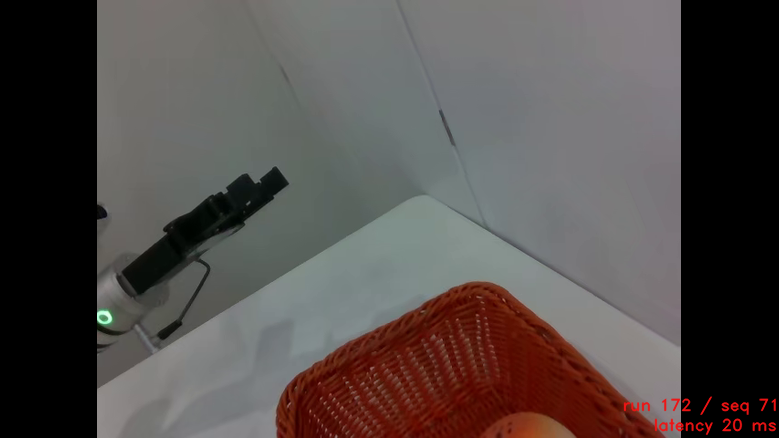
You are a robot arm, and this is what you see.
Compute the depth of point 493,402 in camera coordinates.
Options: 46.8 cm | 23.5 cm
46.8 cm
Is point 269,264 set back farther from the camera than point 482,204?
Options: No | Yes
Yes
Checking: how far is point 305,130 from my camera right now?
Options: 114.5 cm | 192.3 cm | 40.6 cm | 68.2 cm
114.5 cm
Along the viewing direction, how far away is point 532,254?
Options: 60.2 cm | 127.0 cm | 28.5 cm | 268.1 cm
60.2 cm
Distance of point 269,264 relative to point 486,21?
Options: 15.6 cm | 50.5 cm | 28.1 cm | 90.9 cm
90.9 cm
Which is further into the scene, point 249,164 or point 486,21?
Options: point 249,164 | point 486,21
point 249,164
